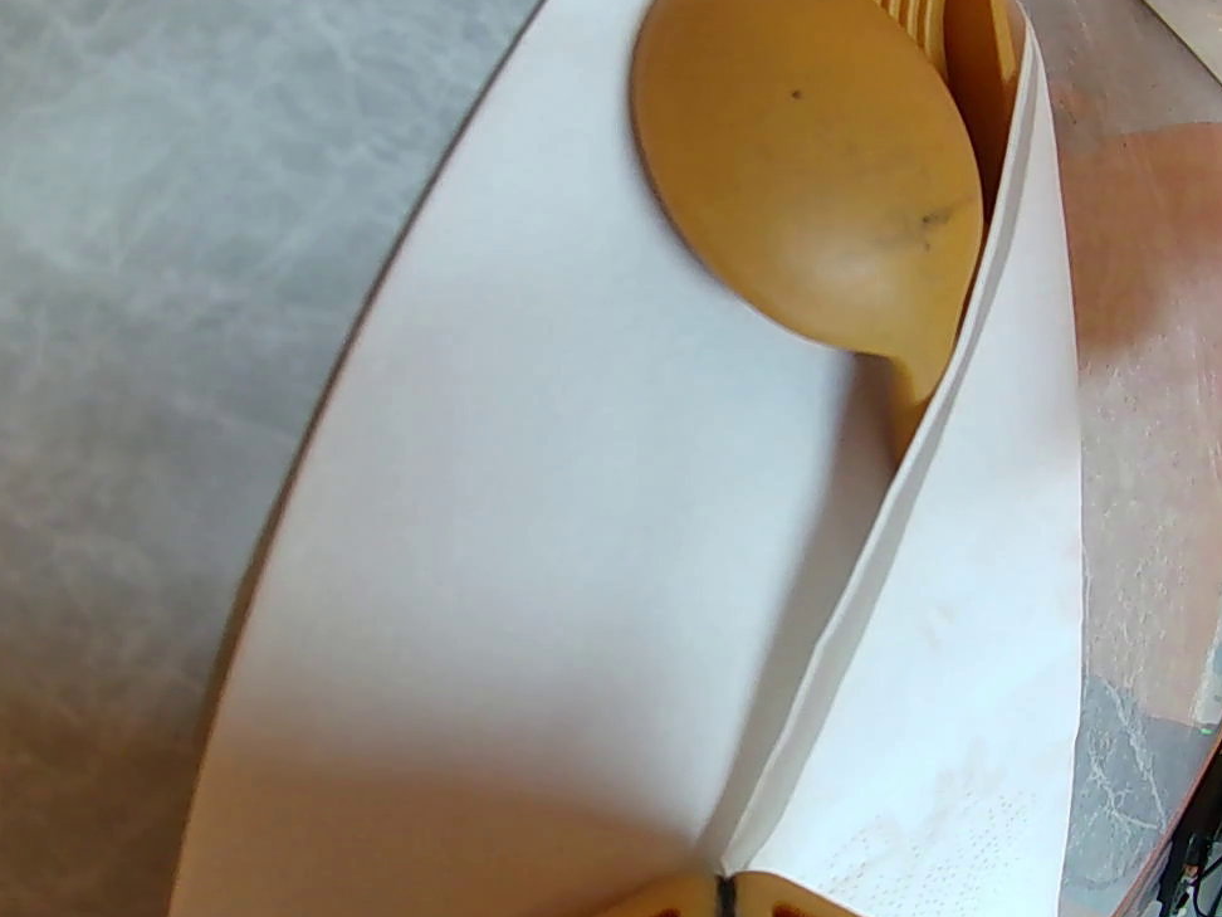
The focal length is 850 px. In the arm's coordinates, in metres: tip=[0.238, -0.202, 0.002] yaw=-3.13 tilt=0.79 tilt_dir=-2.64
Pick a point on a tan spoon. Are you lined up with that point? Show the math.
Tan spoon: at (802, 144)
Going straight down, the gripper lands at: (652, 859)
Gap right in the image ~ 0.003 m
Gap up in the image ~ 0.078 m
Image right, in the arm's axes = (cos(yaw), sin(yaw)) = (cos(-3.13), sin(-3.13)) = (-1.000, -0.012)
Image up, in the arm's axes = (-sin(yaw), cos(yaw)) = (0.012, -1.000)
Move = gap right * image right + gap up * image up = 0.003 * (-1.000, -0.012) + 0.078 * (0.012, -1.000) = (-0.002, -0.078) m
Target = tip + move = (0.238, -0.202) + (-0.002, -0.078) = (0.236, -0.280) m
Distance to move = sqrt((-0.002)**2 + (-0.078)**2) = 0.078 m
Lined up (within 0.02 m)? 0.078 >= 0.02, so no
